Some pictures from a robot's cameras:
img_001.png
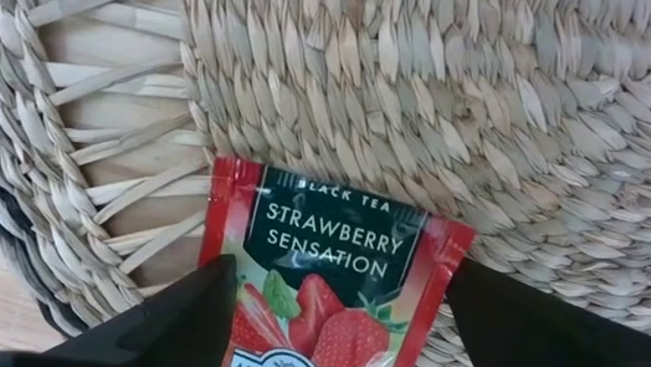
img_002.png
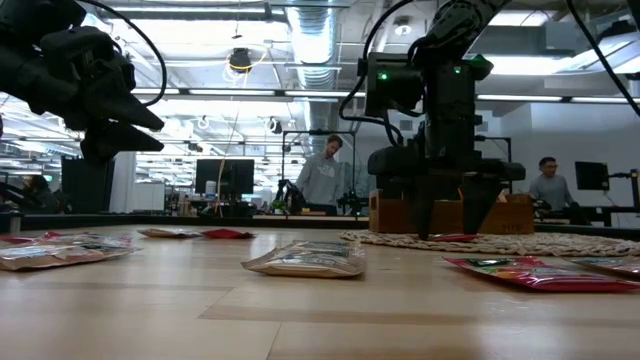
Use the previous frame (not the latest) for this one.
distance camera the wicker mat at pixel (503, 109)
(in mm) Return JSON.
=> {"result_mm": 101}
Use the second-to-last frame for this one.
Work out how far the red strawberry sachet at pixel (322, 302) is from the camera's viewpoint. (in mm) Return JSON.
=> {"result_mm": 91}
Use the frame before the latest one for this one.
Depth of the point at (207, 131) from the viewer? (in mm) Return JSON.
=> {"result_mm": 104}
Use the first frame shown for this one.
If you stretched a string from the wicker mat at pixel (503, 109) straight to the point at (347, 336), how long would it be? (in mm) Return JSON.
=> {"result_mm": 66}
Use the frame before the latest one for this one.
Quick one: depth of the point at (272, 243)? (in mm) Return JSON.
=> {"result_mm": 90}
